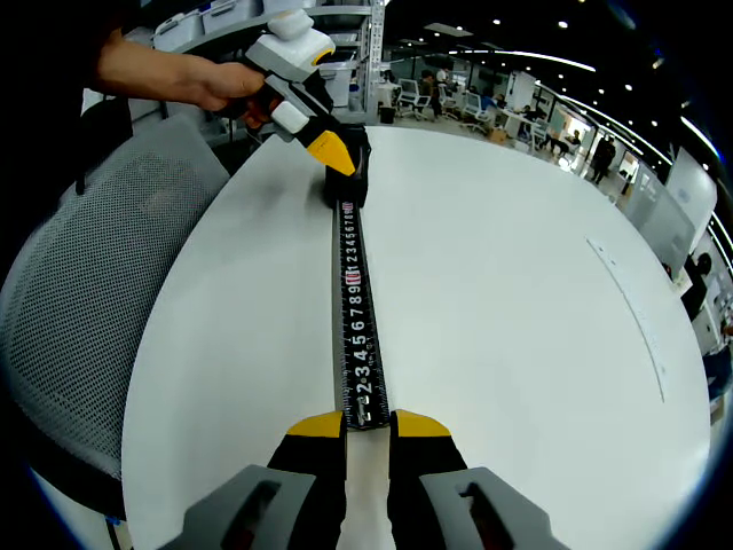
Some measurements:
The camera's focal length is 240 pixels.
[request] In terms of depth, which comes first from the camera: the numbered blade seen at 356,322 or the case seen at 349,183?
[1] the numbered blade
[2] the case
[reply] [1] the numbered blade
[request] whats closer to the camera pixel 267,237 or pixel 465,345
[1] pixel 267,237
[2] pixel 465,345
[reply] [2] pixel 465,345
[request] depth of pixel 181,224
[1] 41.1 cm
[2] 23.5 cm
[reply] [2] 23.5 cm
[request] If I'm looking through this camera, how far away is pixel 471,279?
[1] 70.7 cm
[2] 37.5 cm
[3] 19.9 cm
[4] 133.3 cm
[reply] [3] 19.9 cm
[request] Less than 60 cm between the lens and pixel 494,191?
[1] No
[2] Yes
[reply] [2] Yes
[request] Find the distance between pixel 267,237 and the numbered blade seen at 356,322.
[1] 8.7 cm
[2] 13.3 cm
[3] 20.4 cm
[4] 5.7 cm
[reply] [2] 13.3 cm
